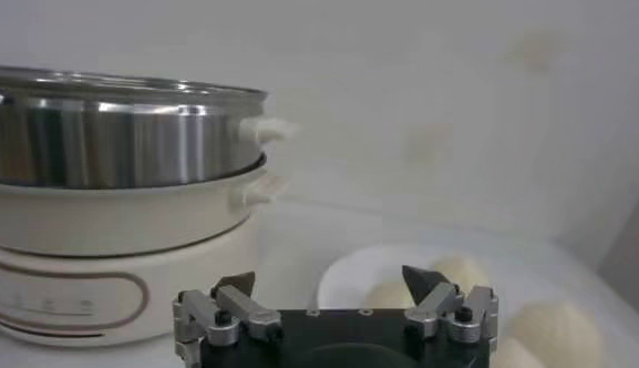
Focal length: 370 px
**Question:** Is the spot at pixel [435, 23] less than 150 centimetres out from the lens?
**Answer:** yes

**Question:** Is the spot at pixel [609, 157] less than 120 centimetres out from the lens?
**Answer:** yes

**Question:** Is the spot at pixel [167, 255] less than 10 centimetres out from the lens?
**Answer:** no

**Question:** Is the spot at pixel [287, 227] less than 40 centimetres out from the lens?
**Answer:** no

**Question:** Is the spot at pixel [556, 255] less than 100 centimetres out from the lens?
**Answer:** yes

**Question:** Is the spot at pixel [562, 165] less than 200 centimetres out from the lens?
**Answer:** yes

